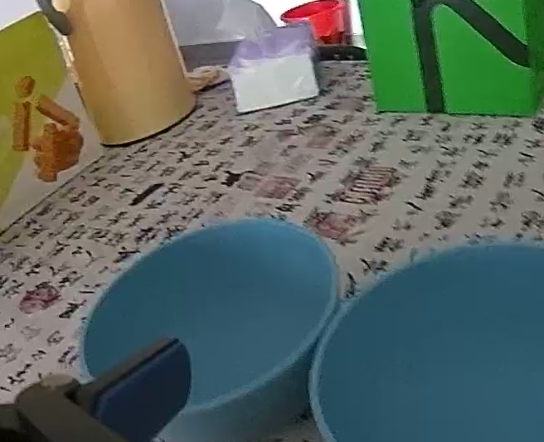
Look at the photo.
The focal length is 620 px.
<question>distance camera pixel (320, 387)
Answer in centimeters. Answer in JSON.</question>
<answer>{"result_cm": 26.2}</answer>
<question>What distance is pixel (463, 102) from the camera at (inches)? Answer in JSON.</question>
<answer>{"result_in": 23.2}</answer>
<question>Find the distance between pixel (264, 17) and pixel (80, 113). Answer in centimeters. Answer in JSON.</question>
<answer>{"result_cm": 26.2}</answer>
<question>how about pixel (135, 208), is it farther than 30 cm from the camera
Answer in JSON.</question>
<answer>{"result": true}</answer>
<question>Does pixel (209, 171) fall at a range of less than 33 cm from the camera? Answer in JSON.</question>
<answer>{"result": false}</answer>
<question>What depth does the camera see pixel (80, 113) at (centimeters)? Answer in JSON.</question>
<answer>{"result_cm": 74.9}</answer>
